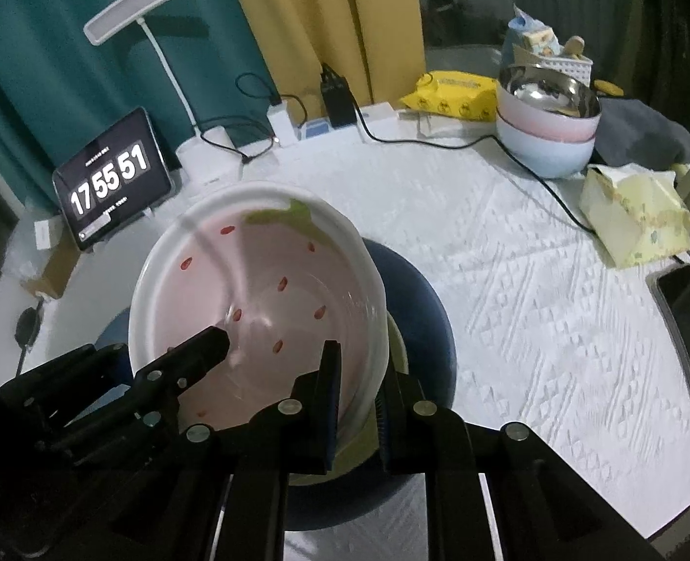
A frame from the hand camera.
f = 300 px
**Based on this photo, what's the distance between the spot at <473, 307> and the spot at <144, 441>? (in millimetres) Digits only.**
214

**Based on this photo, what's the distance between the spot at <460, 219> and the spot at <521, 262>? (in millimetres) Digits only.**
73

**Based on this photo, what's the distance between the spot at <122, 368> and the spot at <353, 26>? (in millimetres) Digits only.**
452

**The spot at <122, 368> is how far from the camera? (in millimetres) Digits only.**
111

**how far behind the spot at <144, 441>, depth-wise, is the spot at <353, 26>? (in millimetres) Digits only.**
238

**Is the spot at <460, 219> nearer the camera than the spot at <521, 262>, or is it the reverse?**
spot at <521, 262>

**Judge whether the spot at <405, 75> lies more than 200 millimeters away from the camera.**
Yep

